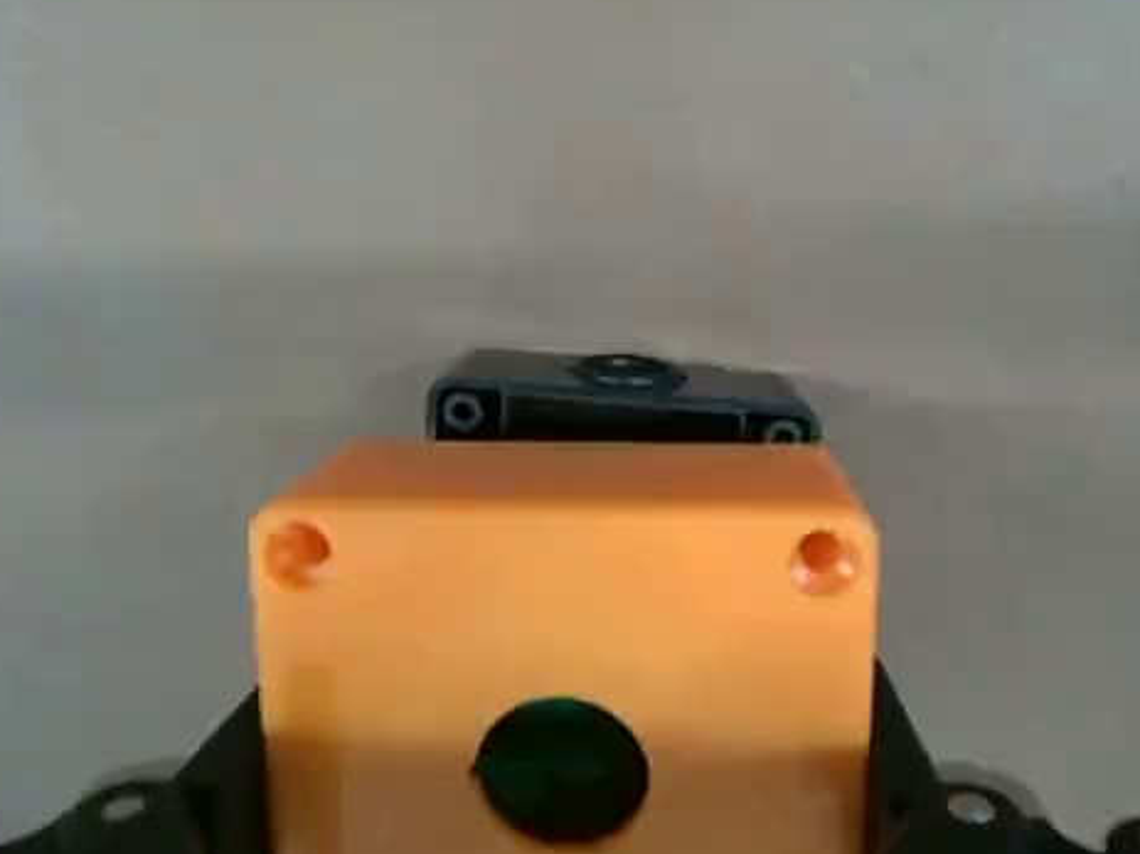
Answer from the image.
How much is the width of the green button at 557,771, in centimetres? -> I'd estimate 2.0 centimetres.
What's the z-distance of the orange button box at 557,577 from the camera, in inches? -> Its depth is about 4.5 inches.
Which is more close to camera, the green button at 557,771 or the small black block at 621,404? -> Going with the green button.
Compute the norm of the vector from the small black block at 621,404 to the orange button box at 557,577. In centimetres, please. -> Estimated: 5.7 centimetres.
